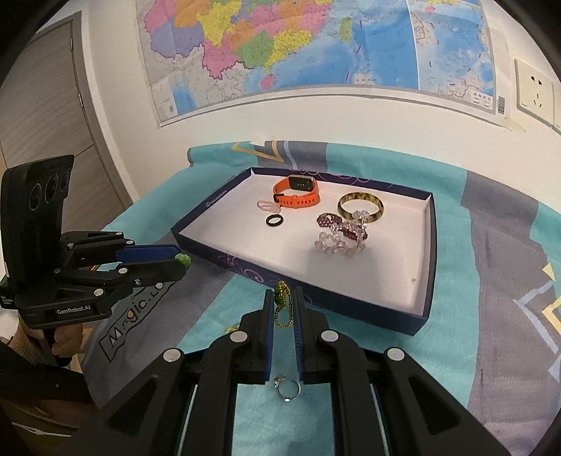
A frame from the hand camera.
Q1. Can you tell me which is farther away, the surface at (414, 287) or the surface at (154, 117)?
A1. the surface at (154, 117)

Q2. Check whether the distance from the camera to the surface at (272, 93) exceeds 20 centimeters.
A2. yes

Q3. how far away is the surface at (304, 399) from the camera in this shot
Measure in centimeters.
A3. 12.4 centimeters

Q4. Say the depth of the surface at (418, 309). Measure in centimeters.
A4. 14.9 centimeters

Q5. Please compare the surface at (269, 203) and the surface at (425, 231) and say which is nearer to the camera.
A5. the surface at (425, 231)

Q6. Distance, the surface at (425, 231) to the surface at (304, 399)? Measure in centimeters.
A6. 22.3 centimeters

